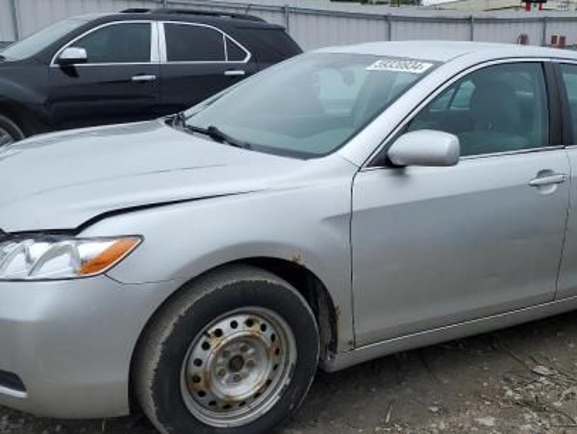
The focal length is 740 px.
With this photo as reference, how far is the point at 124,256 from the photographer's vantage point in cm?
257

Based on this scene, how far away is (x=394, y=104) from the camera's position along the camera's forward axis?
3247mm

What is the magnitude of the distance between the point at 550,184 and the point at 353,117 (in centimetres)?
103

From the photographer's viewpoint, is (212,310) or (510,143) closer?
(212,310)

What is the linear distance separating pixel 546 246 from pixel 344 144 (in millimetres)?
1180

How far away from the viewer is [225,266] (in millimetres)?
2794

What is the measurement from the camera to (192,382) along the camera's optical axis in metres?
2.78

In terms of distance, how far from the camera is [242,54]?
27.5 ft

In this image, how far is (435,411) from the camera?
3.30 metres

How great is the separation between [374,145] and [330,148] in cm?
19

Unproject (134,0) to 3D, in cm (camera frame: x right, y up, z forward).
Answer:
(-281, 395, 1404)

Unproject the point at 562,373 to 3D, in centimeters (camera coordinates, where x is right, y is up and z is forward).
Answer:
(140, -80, 371)

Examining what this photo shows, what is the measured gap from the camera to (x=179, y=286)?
2655mm

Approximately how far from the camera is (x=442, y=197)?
10.5ft

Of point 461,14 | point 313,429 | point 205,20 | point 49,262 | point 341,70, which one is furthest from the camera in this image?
point 461,14

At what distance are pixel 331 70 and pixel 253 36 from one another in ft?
16.1

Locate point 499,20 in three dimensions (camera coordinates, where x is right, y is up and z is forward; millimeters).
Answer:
(5820, 5407, 20398)

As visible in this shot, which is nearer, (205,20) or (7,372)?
(7,372)

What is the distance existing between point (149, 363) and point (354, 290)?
874 mm

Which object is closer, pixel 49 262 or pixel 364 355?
pixel 49 262

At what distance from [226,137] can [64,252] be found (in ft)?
3.75

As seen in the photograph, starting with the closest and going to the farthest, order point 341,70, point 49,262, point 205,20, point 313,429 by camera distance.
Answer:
point 49,262 → point 313,429 → point 341,70 → point 205,20

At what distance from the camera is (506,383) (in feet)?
11.8
